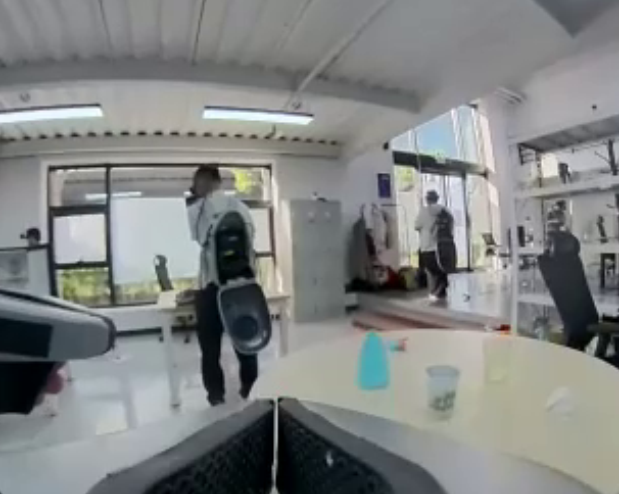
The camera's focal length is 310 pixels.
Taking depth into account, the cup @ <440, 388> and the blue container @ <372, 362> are 19 centimetres apart.
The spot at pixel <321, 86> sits 298 centimetres from the camera.
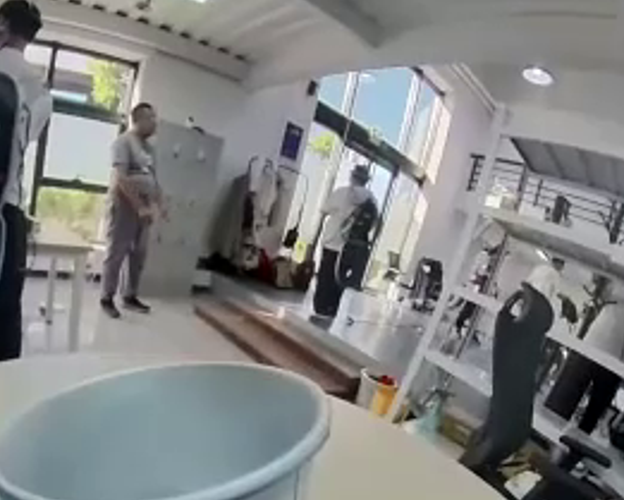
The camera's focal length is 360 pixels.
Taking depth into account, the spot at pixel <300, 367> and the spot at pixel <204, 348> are 80 centimetres apart.
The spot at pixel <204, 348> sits 278 centimetres from the camera.
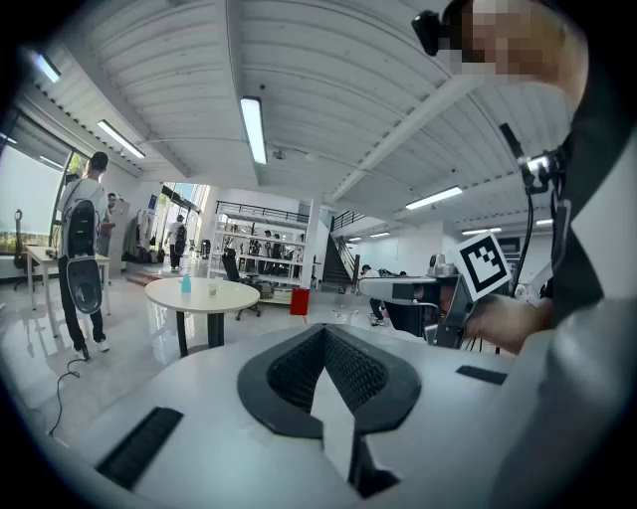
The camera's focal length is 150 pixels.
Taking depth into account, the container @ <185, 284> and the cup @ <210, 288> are 20 centimetres apart.
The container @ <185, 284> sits 91 centimetres from the camera.
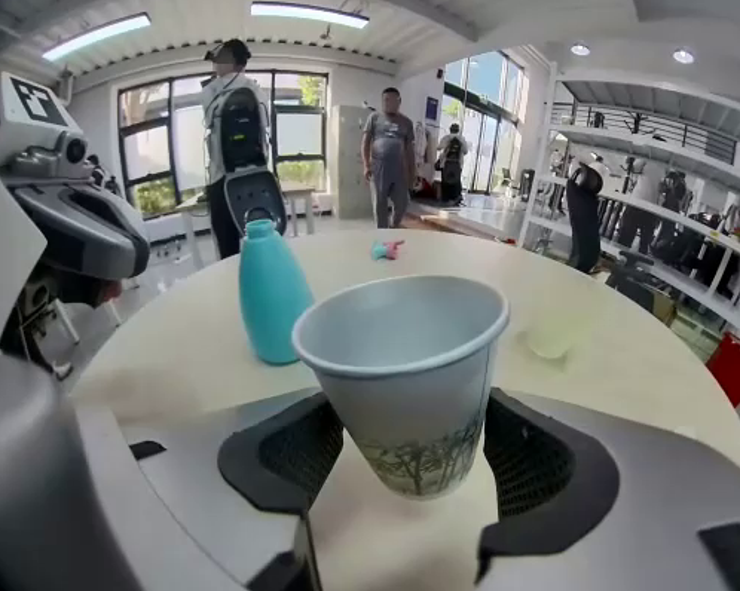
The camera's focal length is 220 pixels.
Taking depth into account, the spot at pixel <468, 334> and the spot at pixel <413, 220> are 357 centimetres apart.
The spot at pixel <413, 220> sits 339 centimetres from the camera.
